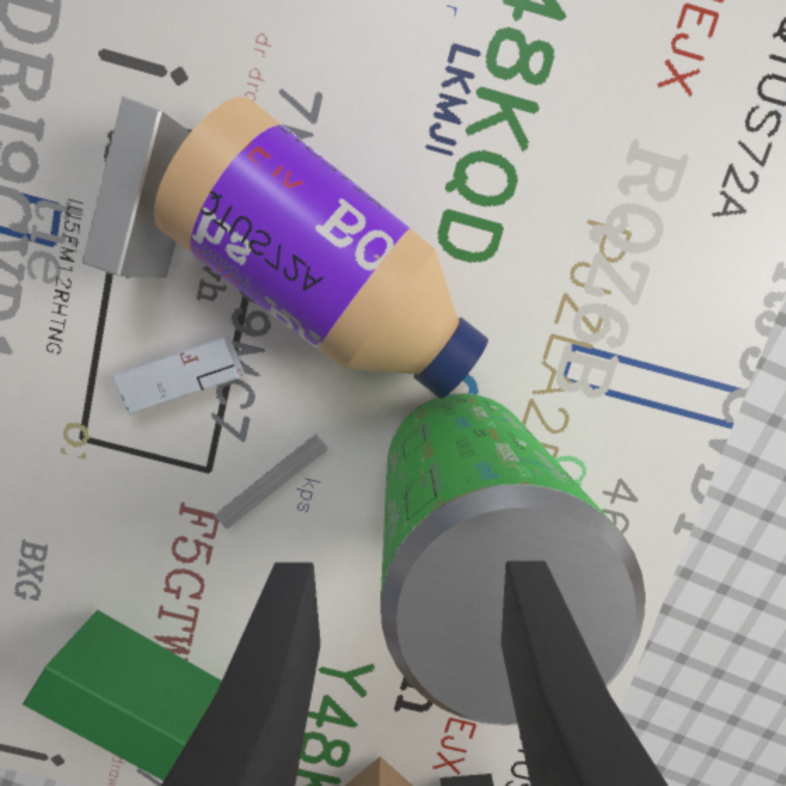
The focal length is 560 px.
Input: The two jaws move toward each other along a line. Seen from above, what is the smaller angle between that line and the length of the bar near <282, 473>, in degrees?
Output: 38°.
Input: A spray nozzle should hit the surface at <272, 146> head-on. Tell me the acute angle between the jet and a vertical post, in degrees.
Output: 44°.
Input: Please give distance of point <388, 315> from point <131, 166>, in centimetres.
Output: 10.2 centimetres.
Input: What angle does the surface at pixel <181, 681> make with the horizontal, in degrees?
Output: 90°.
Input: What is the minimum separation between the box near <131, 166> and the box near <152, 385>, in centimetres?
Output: 3.1 centimetres.
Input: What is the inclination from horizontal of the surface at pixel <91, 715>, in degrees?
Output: 0°.
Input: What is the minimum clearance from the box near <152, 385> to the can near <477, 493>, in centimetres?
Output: 7.1 centimetres.
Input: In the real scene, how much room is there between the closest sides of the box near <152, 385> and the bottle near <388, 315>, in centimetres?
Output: 2.7 centimetres.
